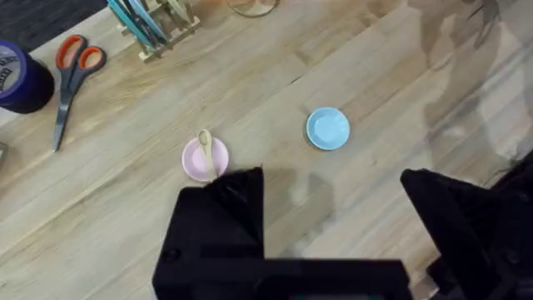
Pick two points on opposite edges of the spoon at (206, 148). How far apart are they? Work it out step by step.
True span ≈ 8.1 cm
Endpoints: (204, 129), (210, 175)
Span in pixels = √((210 − 204)² + (175 − 129)²) = 46 px
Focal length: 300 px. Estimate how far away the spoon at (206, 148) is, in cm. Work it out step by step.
Distance = focal length × true span / span in pixels = 300 × 8.1 / 46 = 52.8 cm
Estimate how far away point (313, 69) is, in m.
0.572
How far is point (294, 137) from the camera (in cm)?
55.0
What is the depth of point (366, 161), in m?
0.554
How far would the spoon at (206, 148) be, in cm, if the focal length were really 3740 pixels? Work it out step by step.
Distance = focal length × true span / span in pixels = 3740 × 8.1 / 46 = 658.6 cm
